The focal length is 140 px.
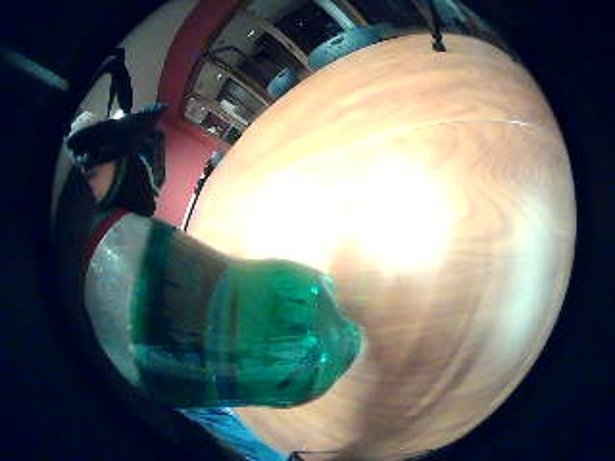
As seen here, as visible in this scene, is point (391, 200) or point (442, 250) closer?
point (442, 250)

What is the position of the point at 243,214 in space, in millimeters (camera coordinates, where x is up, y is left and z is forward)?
(17, 150, 296)

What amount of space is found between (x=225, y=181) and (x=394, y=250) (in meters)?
0.649

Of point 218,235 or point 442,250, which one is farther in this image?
point 218,235

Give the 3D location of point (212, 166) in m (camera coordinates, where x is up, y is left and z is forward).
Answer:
(0.850, 1.513, 1.836)

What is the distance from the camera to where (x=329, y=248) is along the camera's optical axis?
13.5cm

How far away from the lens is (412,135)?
11.2 cm

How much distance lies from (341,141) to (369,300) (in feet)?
0.605

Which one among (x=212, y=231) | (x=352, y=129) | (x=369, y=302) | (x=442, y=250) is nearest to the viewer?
(x=442, y=250)

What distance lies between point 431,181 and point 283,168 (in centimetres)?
22.3

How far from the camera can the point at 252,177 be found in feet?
1.103

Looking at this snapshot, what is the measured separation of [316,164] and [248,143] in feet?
1.738

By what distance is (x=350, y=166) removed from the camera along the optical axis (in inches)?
5.94

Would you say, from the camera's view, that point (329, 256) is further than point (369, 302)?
Yes

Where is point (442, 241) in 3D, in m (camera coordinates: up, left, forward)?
(-0.013, -0.089, 0.077)

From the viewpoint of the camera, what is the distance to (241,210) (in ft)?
1.022

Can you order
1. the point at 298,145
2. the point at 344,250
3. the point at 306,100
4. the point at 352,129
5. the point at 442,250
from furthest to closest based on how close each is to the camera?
the point at 306,100, the point at 298,145, the point at 352,129, the point at 344,250, the point at 442,250

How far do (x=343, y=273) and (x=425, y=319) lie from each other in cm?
7.3

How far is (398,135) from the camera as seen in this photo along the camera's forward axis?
0.122 meters

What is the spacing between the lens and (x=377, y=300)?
0.092 metres

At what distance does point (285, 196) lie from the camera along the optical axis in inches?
8.35

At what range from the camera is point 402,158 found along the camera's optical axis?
0.373 feet

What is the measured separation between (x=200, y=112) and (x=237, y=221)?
460.7 cm
